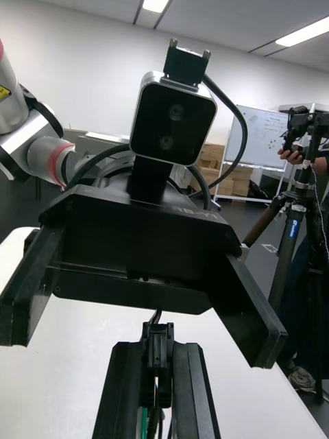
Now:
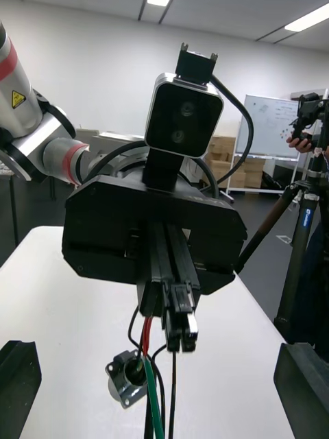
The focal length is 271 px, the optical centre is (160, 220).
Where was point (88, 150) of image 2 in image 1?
[74, 151]
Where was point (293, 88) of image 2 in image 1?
[282, 101]
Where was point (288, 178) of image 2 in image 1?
[274, 187]
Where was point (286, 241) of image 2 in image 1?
[270, 249]
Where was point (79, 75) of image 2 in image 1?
[71, 74]
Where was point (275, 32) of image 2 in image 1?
[267, 46]
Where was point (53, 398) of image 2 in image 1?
[26, 413]
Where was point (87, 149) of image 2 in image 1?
[73, 149]
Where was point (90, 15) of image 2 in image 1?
[84, 16]
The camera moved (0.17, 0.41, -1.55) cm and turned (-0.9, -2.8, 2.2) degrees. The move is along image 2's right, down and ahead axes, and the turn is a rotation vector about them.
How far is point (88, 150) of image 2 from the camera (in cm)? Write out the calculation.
In image 1: (74, 151)
Lens distortion: small
Without the rotation = (74, 151) rotated by (0.9, 2.8, -2.2) degrees = (85, 151)
Shift in x = 85 - 88 = -3 px, too small to triangulate
Depth: about 36.1 cm
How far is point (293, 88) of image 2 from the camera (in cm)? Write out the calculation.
In image 1: (282, 101)
Lens distortion: small
Without the rotation = (282, 101) rotated by (0.9, 2.8, -2.2) degrees = (294, 88)
Shift in x = 294 - 293 = 1 px, too small to triangulate
Depth: about 493.0 cm
